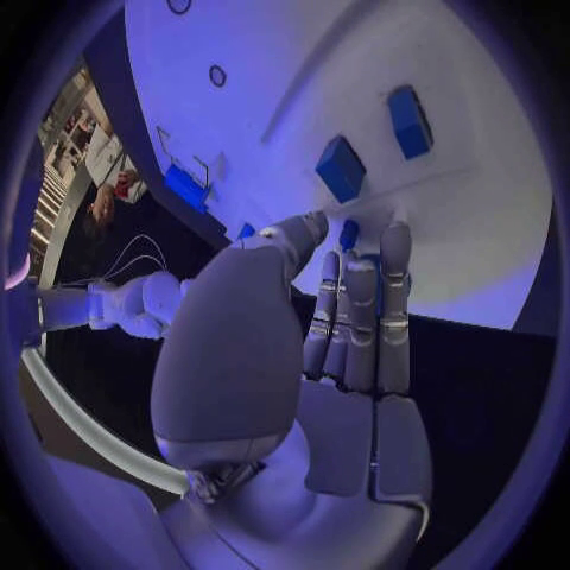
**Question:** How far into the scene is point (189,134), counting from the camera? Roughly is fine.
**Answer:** around 10 cm

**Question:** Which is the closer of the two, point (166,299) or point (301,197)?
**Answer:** point (301,197)

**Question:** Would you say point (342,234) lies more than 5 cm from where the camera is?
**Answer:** yep

